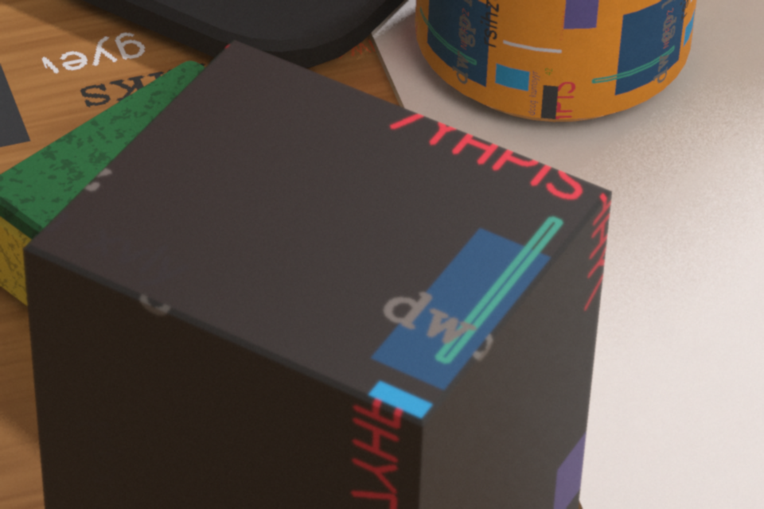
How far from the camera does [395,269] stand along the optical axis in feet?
1.541

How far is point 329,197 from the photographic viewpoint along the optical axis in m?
0.482

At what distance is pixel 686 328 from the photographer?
651 millimetres

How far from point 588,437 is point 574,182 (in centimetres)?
14.9

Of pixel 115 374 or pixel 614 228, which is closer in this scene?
pixel 115 374

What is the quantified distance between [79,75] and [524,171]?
0.248 m

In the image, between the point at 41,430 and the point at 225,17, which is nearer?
the point at 41,430

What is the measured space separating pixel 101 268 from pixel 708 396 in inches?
8.12

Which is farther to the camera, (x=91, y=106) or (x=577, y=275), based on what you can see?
(x=91, y=106)

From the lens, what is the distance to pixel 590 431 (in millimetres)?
627

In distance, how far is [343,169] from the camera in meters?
0.487

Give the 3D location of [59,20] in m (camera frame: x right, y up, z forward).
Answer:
(-0.081, 0.059, 0.729)

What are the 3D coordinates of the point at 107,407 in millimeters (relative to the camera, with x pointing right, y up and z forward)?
(-46, -26, 487)

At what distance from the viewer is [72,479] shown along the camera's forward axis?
506 millimetres

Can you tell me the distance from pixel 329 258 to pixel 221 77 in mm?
49

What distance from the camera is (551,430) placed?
0.507 meters

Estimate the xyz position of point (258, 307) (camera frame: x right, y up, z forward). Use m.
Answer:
(-0.020, -0.008, 0.462)

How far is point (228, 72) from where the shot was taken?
505mm

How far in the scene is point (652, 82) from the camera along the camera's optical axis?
69.6 centimetres

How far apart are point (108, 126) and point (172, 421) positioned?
0.186 metres
